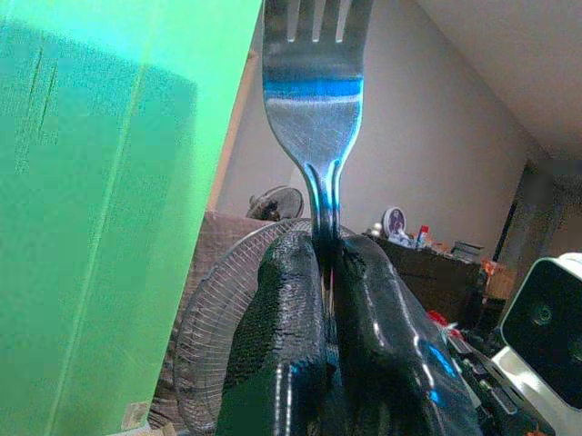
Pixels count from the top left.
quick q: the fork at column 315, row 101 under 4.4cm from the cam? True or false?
False.
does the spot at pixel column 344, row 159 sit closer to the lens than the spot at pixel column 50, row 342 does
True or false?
True.
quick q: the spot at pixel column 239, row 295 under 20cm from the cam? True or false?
False.
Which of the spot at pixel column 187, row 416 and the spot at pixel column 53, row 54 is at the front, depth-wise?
The spot at pixel column 53, row 54.
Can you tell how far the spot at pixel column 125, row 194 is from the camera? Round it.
31cm.
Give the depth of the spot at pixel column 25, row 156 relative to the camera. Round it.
26cm.
